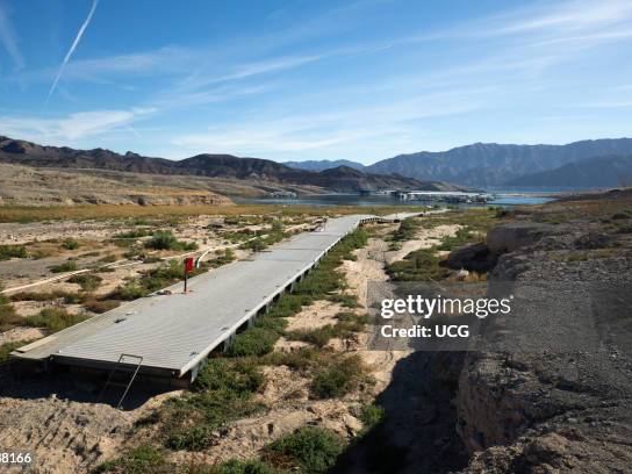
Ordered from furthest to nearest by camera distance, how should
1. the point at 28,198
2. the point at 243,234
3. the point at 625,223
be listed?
1. the point at 28,198
2. the point at 243,234
3. the point at 625,223

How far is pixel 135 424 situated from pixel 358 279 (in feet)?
35.6

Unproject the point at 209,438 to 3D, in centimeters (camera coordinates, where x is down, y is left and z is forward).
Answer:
(254, 134, 562)

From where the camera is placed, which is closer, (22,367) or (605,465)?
(605,465)

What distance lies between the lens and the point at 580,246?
13.6 meters

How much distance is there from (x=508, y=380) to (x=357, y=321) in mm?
5616

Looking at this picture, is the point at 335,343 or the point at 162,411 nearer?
the point at 162,411

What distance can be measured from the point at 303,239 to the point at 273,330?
14403mm

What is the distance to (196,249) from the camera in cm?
2293

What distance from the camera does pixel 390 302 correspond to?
12.8m

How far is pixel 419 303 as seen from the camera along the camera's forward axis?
12494 millimetres

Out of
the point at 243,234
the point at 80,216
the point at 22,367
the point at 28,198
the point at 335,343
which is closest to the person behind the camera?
the point at 22,367

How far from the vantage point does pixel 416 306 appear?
1244 centimetres

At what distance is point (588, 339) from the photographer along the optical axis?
600 centimetres

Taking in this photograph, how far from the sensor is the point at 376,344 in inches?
371

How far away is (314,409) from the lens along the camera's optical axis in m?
6.50

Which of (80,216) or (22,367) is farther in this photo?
(80,216)

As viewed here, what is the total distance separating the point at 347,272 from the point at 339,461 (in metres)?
11.7

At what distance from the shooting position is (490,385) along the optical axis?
17.2 feet

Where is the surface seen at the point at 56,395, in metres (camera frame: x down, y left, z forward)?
(2.35, 3.85, 6.54)

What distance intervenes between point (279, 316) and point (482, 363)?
5814 mm

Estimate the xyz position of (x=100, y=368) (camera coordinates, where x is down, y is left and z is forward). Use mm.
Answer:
(2010, 3285, 6751)

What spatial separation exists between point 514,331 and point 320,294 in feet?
23.2
